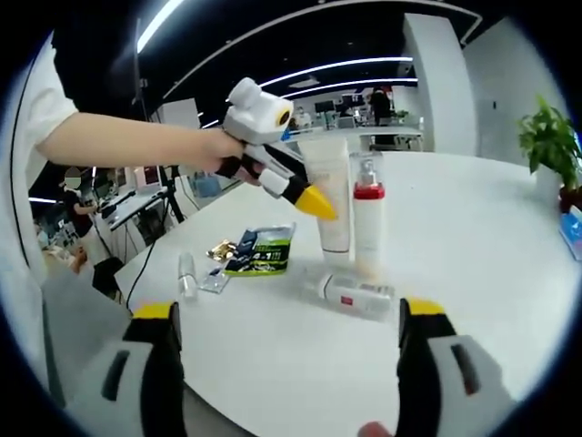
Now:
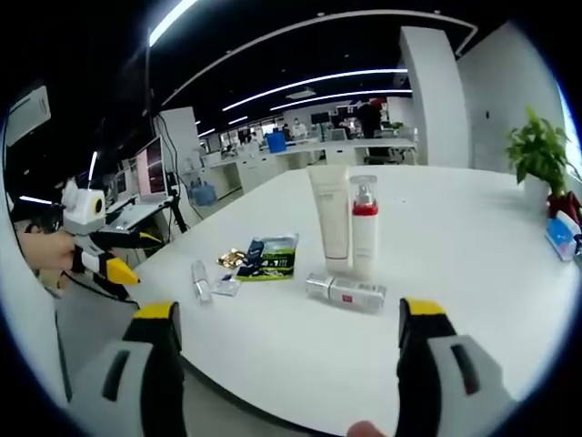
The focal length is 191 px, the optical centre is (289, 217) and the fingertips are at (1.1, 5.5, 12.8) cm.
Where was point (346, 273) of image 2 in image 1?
[346, 269]
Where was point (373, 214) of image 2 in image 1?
[378, 198]
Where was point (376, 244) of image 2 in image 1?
[381, 234]
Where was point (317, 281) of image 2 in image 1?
[313, 278]
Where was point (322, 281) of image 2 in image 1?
[318, 278]
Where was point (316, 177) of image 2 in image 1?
[310, 153]
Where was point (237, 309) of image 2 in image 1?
[225, 308]
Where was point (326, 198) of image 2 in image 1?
[321, 178]
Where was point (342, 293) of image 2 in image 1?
[341, 293]
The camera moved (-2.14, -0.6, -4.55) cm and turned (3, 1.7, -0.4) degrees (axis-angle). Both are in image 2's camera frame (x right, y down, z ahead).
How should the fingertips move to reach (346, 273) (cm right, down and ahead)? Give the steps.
In image 1: (346, 269)
Lens distortion: small
Without the rotation = (346, 269) rotated by (-3, -1.7, 0.4) degrees = (340, 280)
Disparity in y = 280 − 273 = 7 px, too small to triangulate
Estimated depth ≈ 31.4 cm
Right of the camera ≈ 9.9 cm
Down from the camera ≈ 9.8 cm
From the fingertips = (right, down, depth) − fingertips = (9.9, 9.8, 31.4) − (1.1, 5.5, 12.8) = (8.8, 4.3, 18.6) cm
Between the fingers? no
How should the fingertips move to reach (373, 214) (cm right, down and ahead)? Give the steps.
In image 1: (378, 198)
Lens distortion: small
Without the rotation = (378, 198) rotated by (-3, -1.7, 0.4) degrees = (371, 209)
Disparity in y = 209 − 214 = -5 px, too small to triangulate
Estimated depth ≈ 24.2 cm
Right of the camera ≈ 11.4 cm
Down from the camera ≈ -0.4 cm
From the fingertips = (right, down, depth) − fingertips = (11.4, -0.4, 24.2) − (1.1, 5.5, 12.8) = (10.3, -5.9, 11.4) cm
Between the fingers? no
